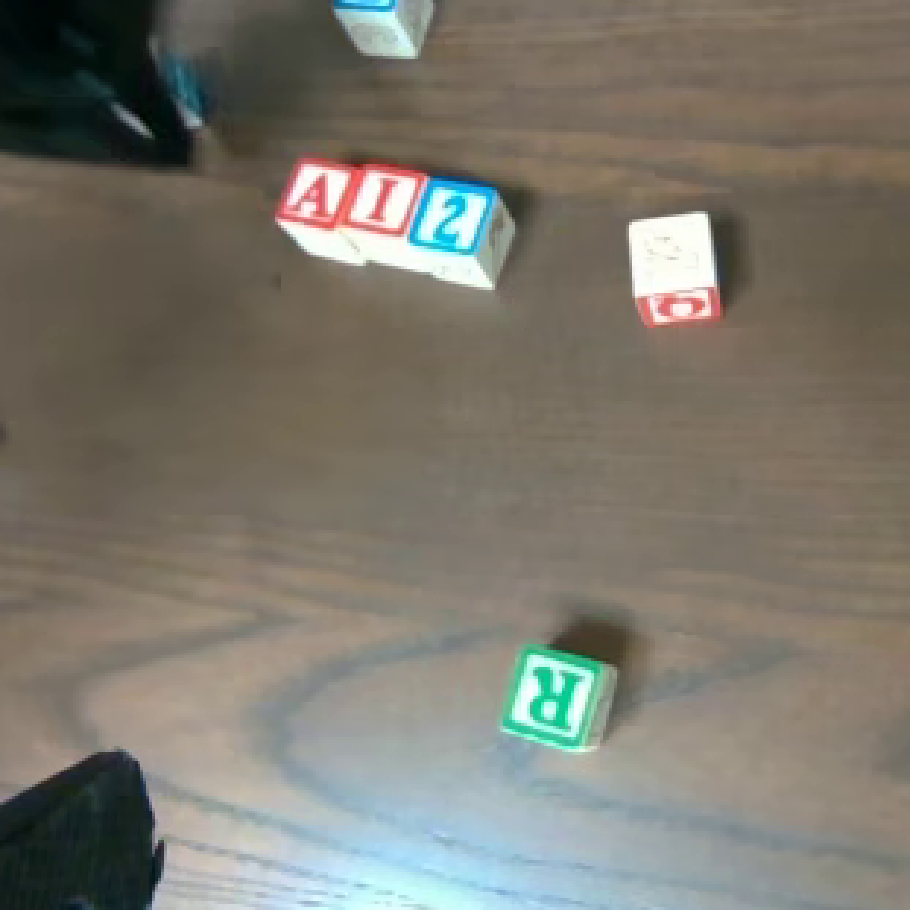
So in this shot, is the green-edged cube @ (560,700) right or left of the red-edged block @ (390,188)?
a) left
b) right
b
in the photo, does the green-edged cube @ (560,700) have to go down or up to get to the red-edged block @ (390,188)?
a) up
b) down
a
In this gripper camera view, is the green-edged cube @ (560,700) narrow enough to fit between fingers that open to 0.01 metres?
a) No
b) Yes
a
